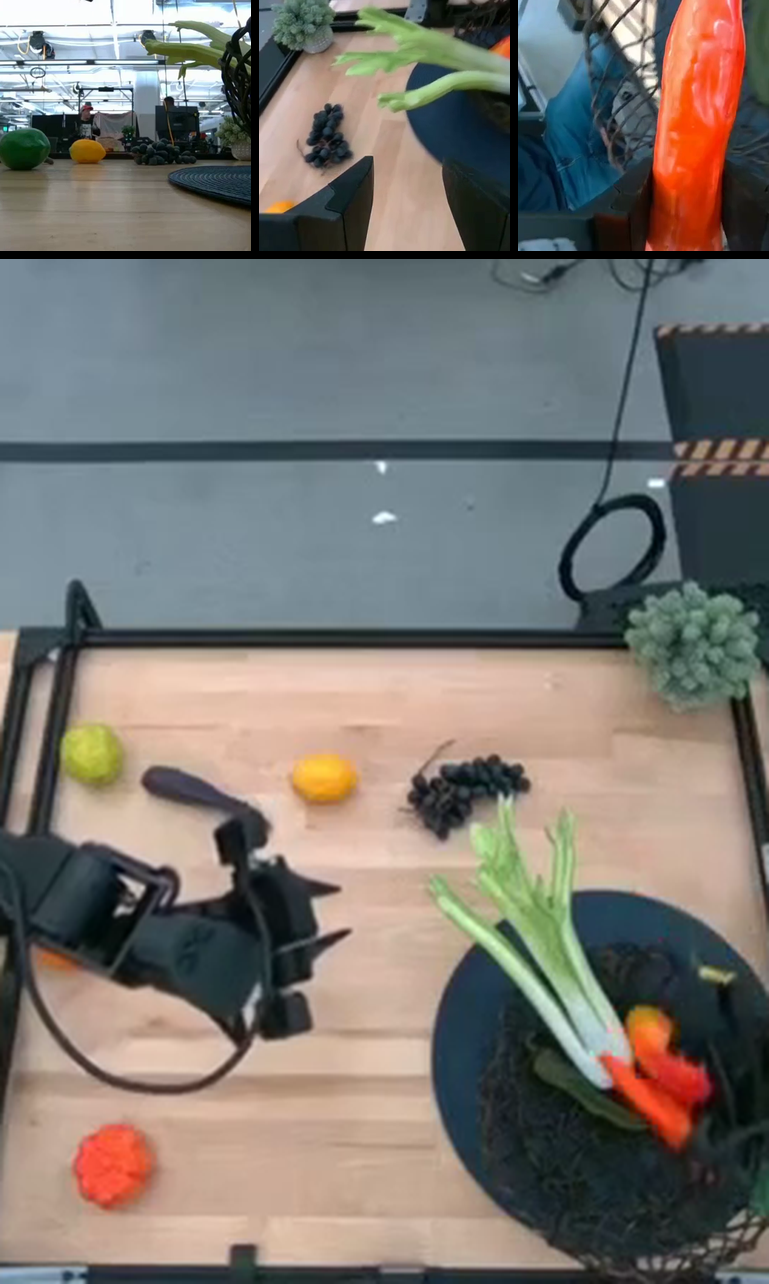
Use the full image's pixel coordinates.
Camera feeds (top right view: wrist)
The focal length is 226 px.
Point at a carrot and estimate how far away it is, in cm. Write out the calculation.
Location: (689, 188)
Opposite edges: (658, 121), (731, 129)
Size in pixels = √((731 - 658)² + (129 - 121)²) = 73 px
Actual size ≈ 2.7 cm
Depth = focal length × actual size / size in pixels = 226 × 2.7 / 73 = 8.4 cm
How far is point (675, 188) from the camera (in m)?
0.080
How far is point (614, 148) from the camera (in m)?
0.223
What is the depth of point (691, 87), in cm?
7.7
